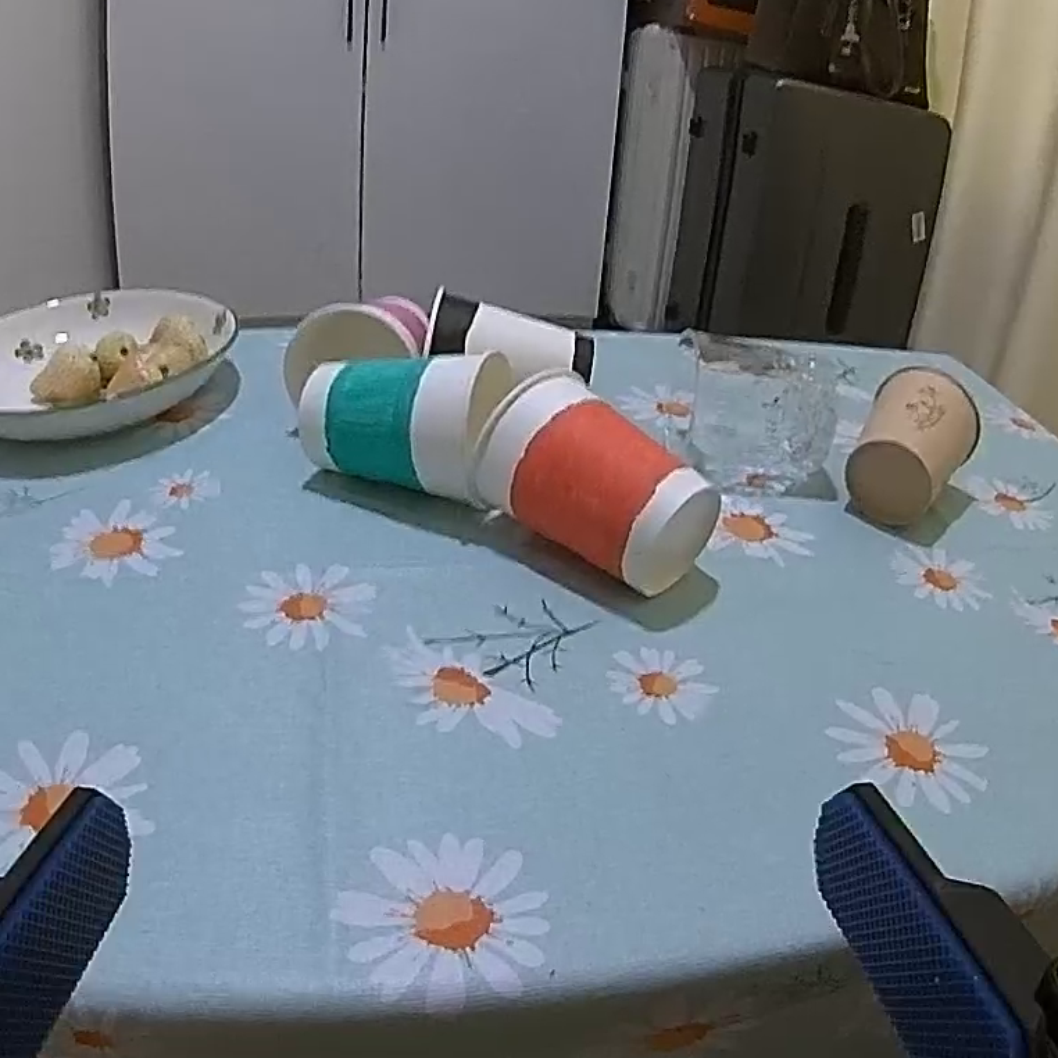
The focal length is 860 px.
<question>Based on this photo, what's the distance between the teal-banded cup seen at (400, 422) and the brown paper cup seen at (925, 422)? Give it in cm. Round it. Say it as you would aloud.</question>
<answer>twenty-seven centimetres</answer>
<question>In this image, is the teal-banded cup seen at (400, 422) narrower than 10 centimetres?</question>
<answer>yes</answer>
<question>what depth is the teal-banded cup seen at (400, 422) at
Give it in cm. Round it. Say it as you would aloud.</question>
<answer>thirty-eight centimetres</answer>
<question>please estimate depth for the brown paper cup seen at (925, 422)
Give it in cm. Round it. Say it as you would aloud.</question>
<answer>forty-one centimetres</answer>
